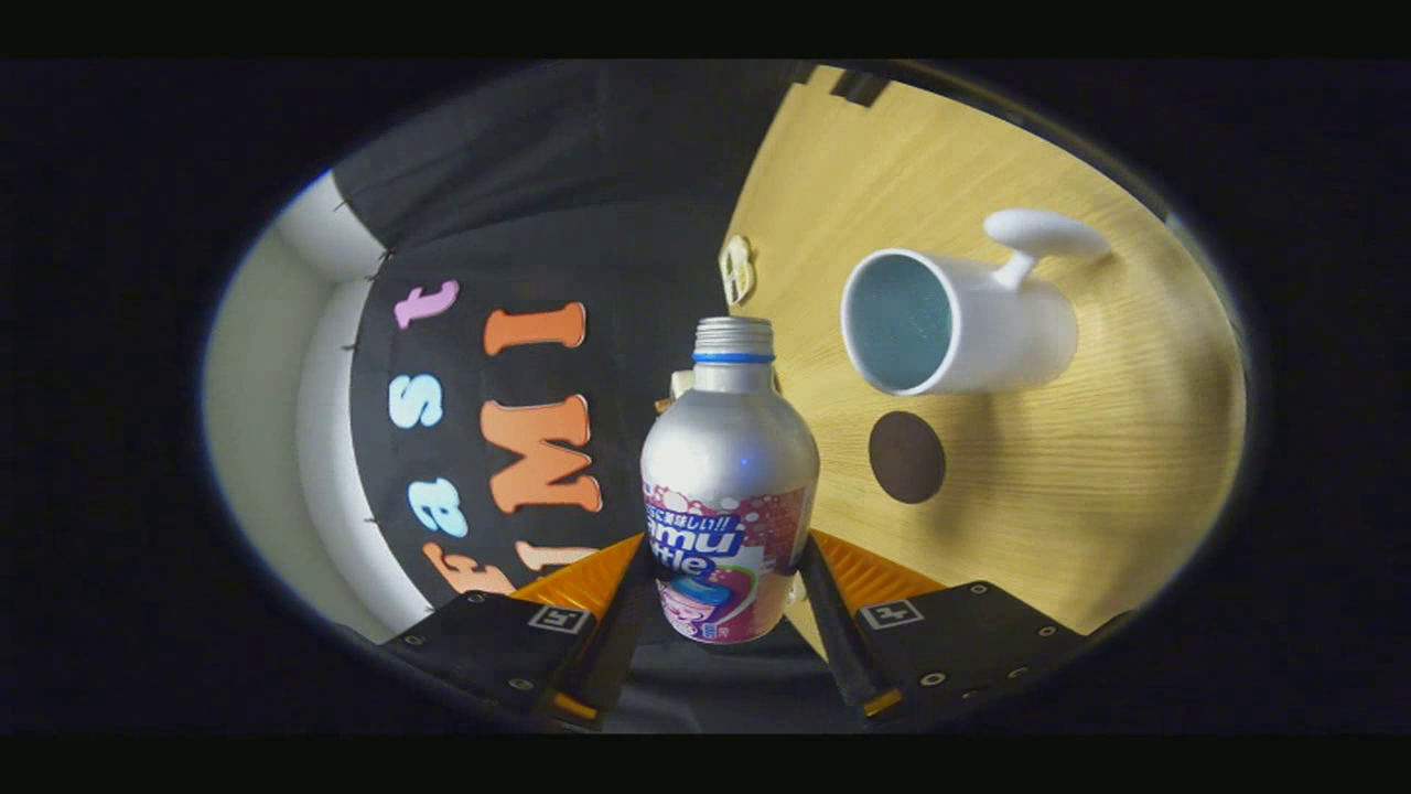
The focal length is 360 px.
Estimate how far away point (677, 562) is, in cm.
11.3
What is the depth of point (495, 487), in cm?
72.6
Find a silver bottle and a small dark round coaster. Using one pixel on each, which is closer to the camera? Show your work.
Silver bottle: at (728, 485), depth ≈ 10.1 cm
Small dark round coaster: at (906, 457), depth ≈ 24.6 cm
Depths: 10.1 < 24.6
Closer: silver bottle
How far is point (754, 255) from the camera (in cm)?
47.8
